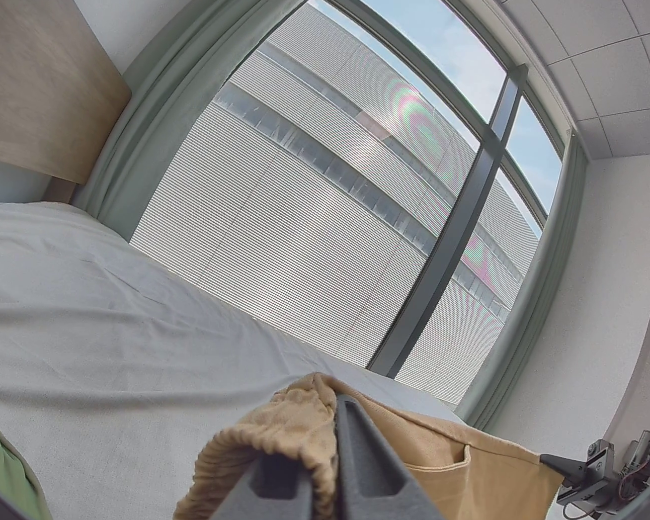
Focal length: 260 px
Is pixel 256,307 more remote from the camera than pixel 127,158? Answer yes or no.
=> yes
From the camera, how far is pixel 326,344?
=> 1.285 meters
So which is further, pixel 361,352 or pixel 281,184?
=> pixel 361,352
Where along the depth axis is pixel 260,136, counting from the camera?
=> 1.064 meters
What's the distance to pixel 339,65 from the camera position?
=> 1.158 meters
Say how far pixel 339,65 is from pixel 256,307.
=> 1.276 meters
